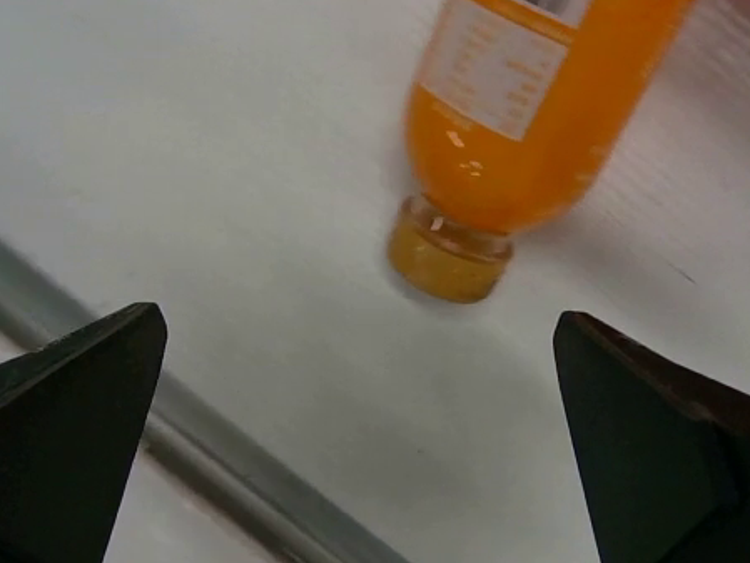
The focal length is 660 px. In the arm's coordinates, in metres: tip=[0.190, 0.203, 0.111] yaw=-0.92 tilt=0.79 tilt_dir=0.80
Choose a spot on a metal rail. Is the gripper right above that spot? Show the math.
Metal rail: pixel (184, 430)
Going straight down, the gripper lands at: (395, 284)
Gap right in the image ≈ -0.091 m
Gap up in the image ≈ -0.069 m
Image right, in the arm's axes = (cos(yaw), sin(yaw)) = (cos(-0.92), sin(-0.92)) = (0.606, -0.796)
Image up, in the arm's axes = (-sin(yaw), cos(yaw)) = (0.796, 0.606)
Move = gap right * image right + gap up * image up = -0.091 * (0.606, -0.796) + (-0.069) * (0.796, 0.606) = (-0.110, 0.031) m
Goal = tip + move = (0.190, 0.203) + (-0.110, 0.031) = (0.080, 0.234) m
Distance to move = sqrt((-0.110)^2 + 0.031^2) = 0.114 m
Lined up (within 0.02 m)? 0.114 >= 0.02, so no
